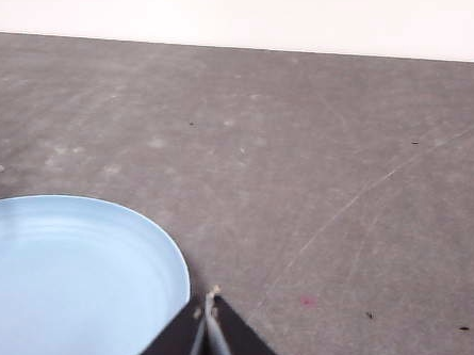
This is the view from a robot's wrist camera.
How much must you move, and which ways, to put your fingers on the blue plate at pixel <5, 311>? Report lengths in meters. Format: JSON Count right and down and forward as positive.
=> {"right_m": -0.118, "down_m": 0.084, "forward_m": 0.129}
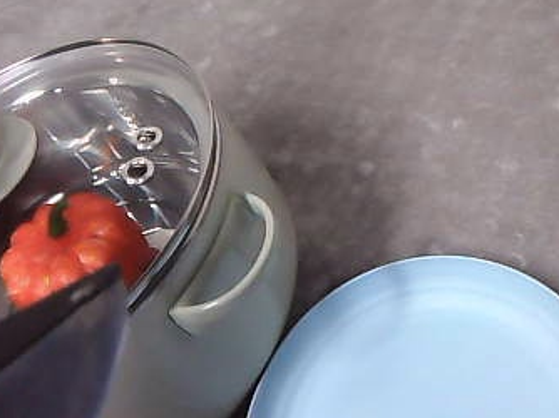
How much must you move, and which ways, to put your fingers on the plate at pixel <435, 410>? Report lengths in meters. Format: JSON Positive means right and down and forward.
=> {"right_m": 0.039, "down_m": 0.213, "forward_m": 0.212}
